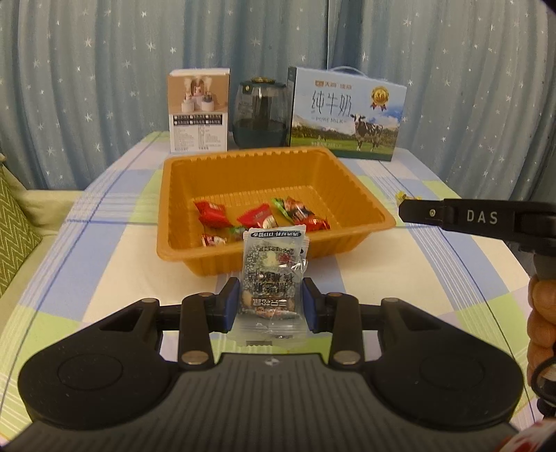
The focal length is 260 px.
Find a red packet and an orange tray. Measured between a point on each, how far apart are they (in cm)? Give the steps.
Red packet: at (213, 214), depth ~ 33.5 cm
Orange tray: at (236, 179), depth ~ 41.4 cm
Difference across the image ~ 6.1 cm
Depth difference = 41.4 - 33.5 = 7.9 cm
Distance = sqrt(difference across the image**2 + depth difference**2) = sqrt(6.1**2 + 7.9**2) = 10.0 cm
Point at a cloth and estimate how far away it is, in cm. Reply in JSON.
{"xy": [103, 264], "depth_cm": 28.3}
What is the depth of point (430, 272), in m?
0.32
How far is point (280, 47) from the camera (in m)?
0.62
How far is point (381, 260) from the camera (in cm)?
33.1
